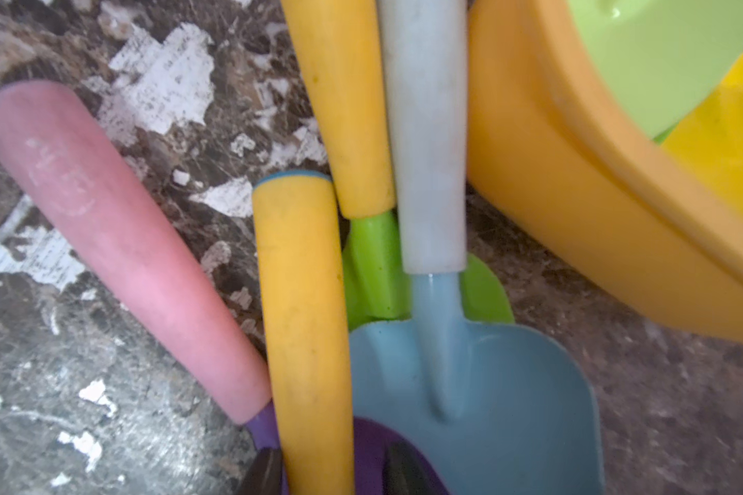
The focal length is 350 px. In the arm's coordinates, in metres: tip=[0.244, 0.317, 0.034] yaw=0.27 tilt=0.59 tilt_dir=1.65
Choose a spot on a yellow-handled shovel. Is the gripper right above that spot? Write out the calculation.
Yellow-handled shovel: pixel (308, 308)
Going straight down, the gripper lands at: (329, 468)
Error right in the picture ≈ -0.007 m
Error up in the picture ≈ 0.040 m
Picture right, in the arm's axes = (cos(yaw), sin(yaw)) = (cos(0.27), sin(0.27)) = (0.964, 0.267)
Picture up, in the arm's axes = (-sin(yaw), cos(yaw)) = (-0.267, 0.964)
Move = error right × picture right + error up × picture up = -0.007 × (0.964, 0.267) + 0.040 × (-0.267, 0.964) = (-0.017, 0.037) m
Target = tip + move = (0.244, 0.317) + (-0.017, 0.037) = (0.227, 0.354) m
Distance to move = √((-0.017)² + 0.037²) = 0.041 m
Lined up (within 0.02 m)? 0.041 ≥ 0.02, so no
